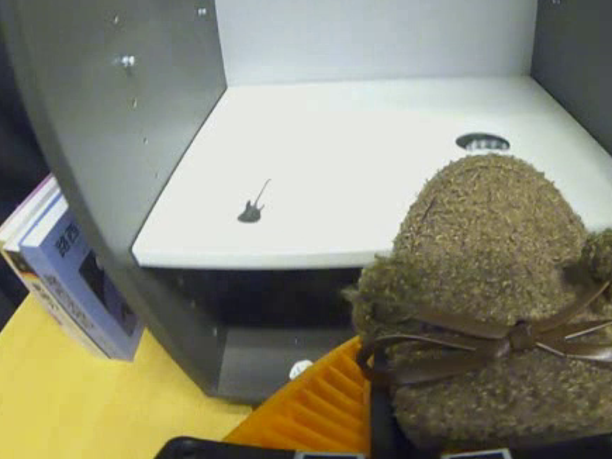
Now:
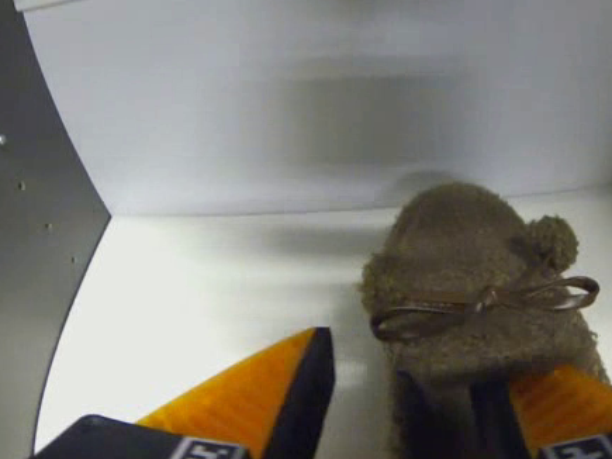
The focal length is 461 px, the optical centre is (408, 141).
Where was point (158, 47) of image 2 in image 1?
out of view
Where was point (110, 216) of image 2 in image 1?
[228, 86]
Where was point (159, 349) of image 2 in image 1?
[264, 129]
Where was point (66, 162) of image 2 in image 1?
[214, 47]
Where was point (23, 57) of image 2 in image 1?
out of view
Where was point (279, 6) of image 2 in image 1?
out of view
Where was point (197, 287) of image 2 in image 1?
[286, 109]
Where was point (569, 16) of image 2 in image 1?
out of view
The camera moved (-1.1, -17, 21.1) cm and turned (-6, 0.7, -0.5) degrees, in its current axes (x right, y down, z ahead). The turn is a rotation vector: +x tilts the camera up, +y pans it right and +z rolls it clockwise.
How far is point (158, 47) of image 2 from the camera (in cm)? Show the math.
Same point in image 1: out of view, so can't triangulate
Depth ≈ 18.5 cm
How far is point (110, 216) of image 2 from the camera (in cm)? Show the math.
Same point in image 1: (228, 86)
Lens distortion: too large to triangulate
Depth ≈ 25.3 cm
